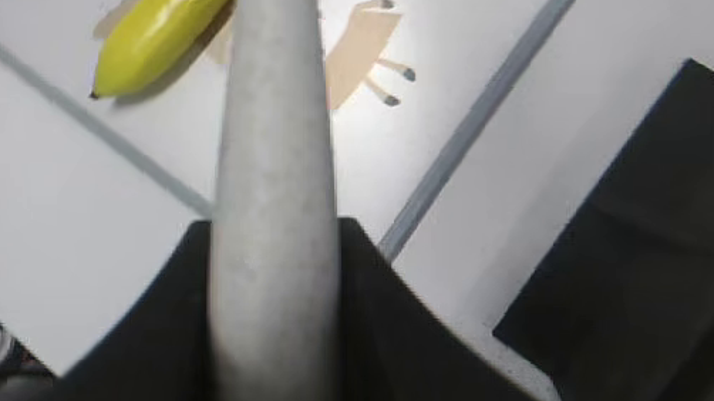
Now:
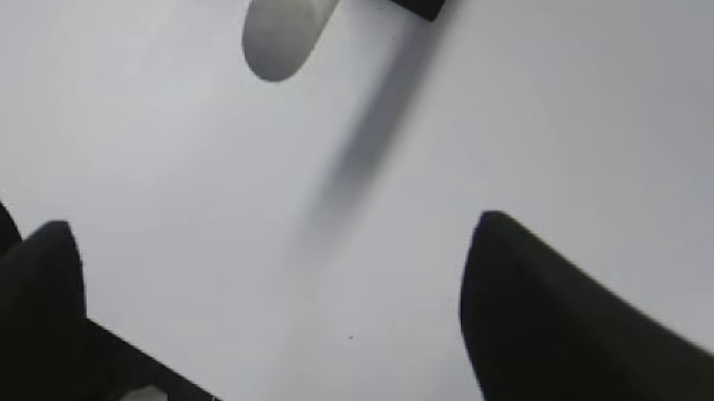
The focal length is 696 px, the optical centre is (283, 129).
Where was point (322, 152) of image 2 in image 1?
out of view
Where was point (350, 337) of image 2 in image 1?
out of view
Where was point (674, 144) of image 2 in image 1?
out of view
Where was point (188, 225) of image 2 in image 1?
out of view
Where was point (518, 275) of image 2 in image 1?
on the gripper
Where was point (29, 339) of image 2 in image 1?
on the gripper
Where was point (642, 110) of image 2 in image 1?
out of view
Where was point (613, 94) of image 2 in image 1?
out of view
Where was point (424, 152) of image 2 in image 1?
out of view
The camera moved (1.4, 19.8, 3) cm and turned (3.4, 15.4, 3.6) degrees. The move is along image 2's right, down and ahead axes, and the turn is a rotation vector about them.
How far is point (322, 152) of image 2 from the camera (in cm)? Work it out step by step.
In image 1: out of view, so can't triangulate
Depth by eye ≈ 30.0 cm
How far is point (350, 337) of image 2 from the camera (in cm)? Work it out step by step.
In image 1: out of view, so can't triangulate
Depth by eye ≈ 29.1 cm
